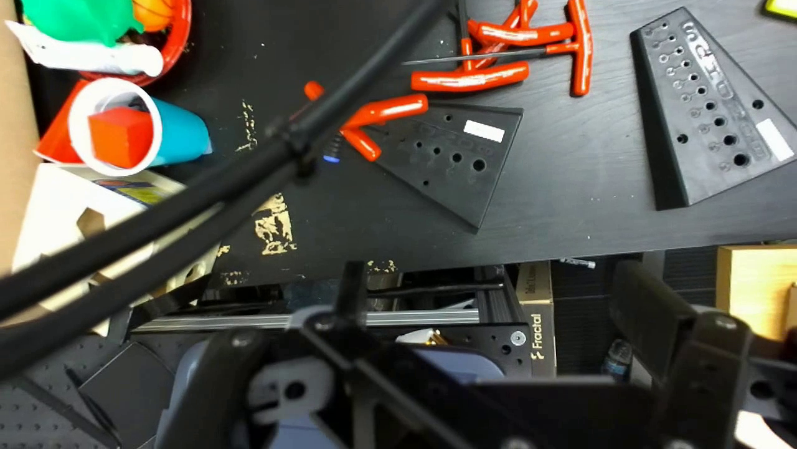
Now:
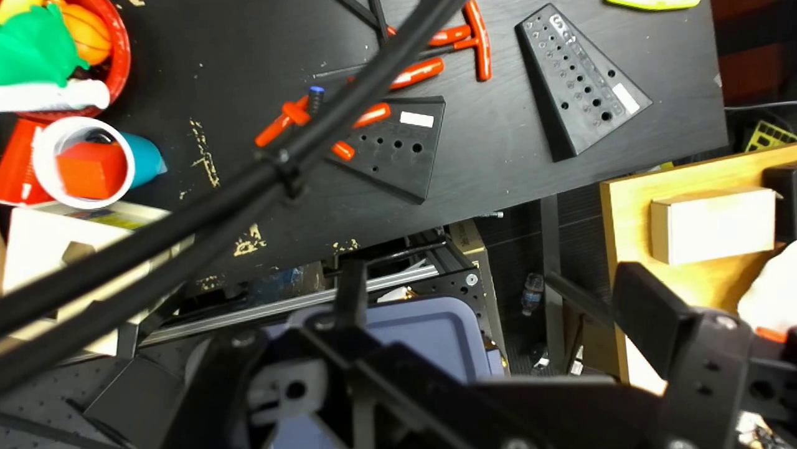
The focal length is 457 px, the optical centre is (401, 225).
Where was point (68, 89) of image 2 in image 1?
[119, 51]
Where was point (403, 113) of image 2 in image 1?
[469, 122]
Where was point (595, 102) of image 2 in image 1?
[728, 139]
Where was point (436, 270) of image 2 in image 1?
[477, 317]
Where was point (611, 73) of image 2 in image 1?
[758, 105]
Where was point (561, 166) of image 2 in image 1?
[668, 216]
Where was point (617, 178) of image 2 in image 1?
[745, 244]
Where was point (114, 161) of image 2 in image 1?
[141, 128]
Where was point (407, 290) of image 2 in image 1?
[433, 335]
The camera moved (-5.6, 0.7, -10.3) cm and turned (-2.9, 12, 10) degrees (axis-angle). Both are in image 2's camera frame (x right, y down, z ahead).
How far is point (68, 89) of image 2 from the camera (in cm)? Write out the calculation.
Same point in image 1: (119, 51)
Lens distortion: small
With the camera's turn undone = (119, 51) rotated by (2.9, -12, -10) degrees = (-80, 61)
Shift in x = -80 - 68 = -148 px
Pixels from centre = -80 - 401 = -481 px
Depth = (focal length · move right - pixels from centre · move ahead) / shift = (457 · (-5.6) - (-481) · (-10.3)) / (-148) = (-2559.2 - 4954.3) / (-148) = -7513.5 / (-148) = 50.8 cm
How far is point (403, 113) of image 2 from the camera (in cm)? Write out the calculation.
Same point in image 1: (469, 122)
Lens distortion: small
With the camera's turn undone = (469, 122) rotated by (2.9, -12, -10) degrees = (352, 96)
Shift in x = 352 - 403 = -51 px
Pixels from centre = 352 - 401 = -49 px
Depth = (focal length · move right - pixels from centre · move ahead) / shift = (457 · (-5.6) - (-49) · (-10.3)) / (-51) = (-2559.2 - 504.7) / (-51) = -3063.9 / (-51) = 60.1 cm
